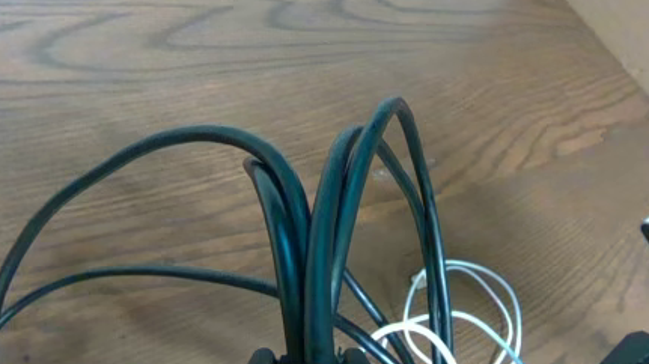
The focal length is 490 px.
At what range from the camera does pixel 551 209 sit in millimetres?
550

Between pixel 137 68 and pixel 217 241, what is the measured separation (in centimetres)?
18.7

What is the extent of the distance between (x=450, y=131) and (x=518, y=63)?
206 mm

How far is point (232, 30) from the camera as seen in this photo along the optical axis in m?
0.52

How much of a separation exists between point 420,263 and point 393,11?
1.167ft

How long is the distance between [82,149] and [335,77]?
0.27 meters

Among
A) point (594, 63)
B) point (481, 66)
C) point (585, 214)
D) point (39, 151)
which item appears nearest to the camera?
point (39, 151)

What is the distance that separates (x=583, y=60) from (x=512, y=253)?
1.365 feet

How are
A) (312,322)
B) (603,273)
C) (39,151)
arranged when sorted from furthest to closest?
(603,273) → (39,151) → (312,322)

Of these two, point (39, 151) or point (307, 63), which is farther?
point (307, 63)

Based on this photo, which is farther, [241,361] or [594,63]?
[594,63]

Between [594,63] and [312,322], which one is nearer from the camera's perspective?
[312,322]

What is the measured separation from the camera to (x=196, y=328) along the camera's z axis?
34.6 cm

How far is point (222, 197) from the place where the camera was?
410 millimetres

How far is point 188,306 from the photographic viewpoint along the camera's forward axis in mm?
352

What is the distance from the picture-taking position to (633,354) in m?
0.21

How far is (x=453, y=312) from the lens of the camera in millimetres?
433

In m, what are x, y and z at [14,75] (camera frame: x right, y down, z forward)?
(-0.259, -0.088, 0.400)

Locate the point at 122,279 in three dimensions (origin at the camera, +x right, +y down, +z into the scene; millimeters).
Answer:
(-146, 70, 346)

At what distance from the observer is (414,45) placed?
2.035 ft

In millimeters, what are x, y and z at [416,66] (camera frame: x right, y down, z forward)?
(110, -138, 599)

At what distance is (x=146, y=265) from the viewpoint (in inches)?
13.97

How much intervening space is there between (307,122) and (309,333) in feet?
1.36
